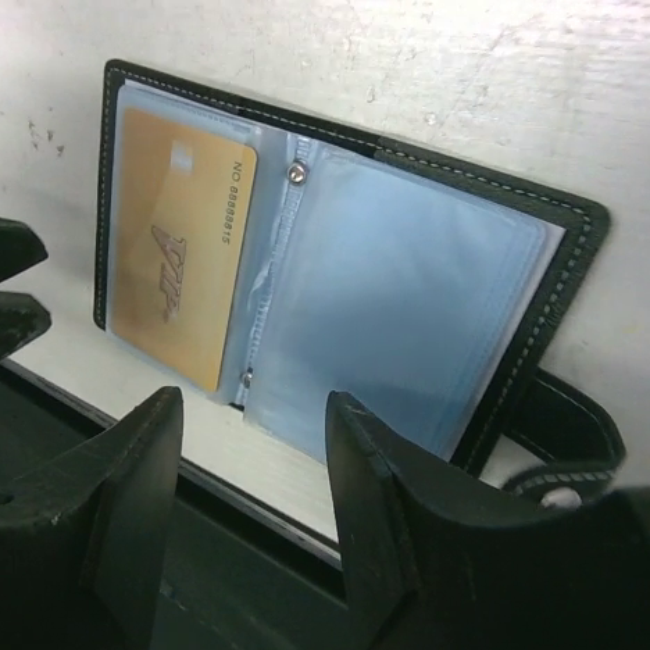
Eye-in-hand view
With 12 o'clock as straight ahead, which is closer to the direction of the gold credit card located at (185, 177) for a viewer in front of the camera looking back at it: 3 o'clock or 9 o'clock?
3 o'clock
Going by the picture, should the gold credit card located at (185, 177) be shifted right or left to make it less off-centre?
right
